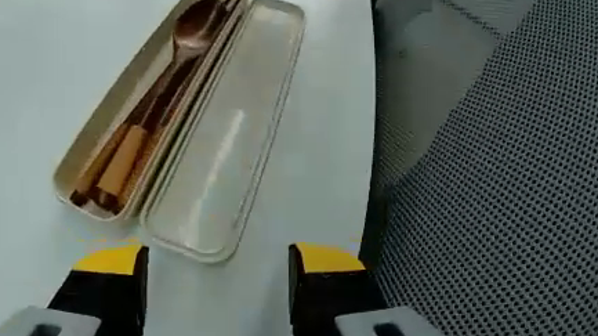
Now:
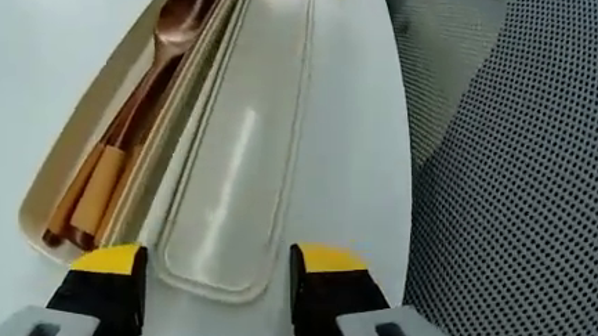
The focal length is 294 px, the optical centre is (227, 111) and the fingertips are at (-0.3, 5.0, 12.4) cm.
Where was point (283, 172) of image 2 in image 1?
[256, 164]
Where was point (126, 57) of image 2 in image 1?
[150, 54]
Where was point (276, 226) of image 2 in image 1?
[246, 206]
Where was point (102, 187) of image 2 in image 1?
[126, 159]
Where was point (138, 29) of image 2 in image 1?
[162, 31]
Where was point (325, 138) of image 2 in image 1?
[294, 142]
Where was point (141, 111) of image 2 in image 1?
[163, 99]
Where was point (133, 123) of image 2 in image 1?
[155, 108]
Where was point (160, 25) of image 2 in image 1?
[179, 31]
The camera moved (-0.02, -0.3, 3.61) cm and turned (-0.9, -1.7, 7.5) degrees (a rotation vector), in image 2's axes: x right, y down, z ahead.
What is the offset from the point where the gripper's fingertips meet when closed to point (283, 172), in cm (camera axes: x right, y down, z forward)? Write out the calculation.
Match in image 1: (256, 164)
Lens distortion: small
Corrected for the turn = (256, 164) rotated by (0.9, 1.7, -7.5) degrees = (271, 155)
Parallax in y = 155 − 172 = -17 px
Pixels from centre = 155 − 111 = 44 px
Depth = (focal length × move down − pixels from centre × move ahead) ÷ parallax = (294 × (-0.3) − 44 × 3.61) ÷ (-17) = (-88.2 − 158.84) ÷ (-17) = -247.04 ÷ (-17) = 14.5 cm
Right of the camera ≈ 2.9 cm
Down from the camera ≈ 3.1 cm
Offset = (right, down, depth) − fingertips = (2.9, 3.1, 14.5) − (-0.3, 5.0, 12.4) = (3.2, -1.9, 2.1) cm
Between the fingers? no
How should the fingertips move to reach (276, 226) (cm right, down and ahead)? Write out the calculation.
Match in image 1: (246, 206)
Lens distortion: too large to triangulate
Depth ≈ 13.1 cm
Right of the camera ≈ 2.4 cm
Down from the camera ≈ 5.5 cm
Offset = (right, down, depth) − fingertips = (2.4, 5.5, 13.1) − (-0.3, 5.0, 12.4) = (2.7, 0.5, 0.7) cm
Between the fingers? maybe
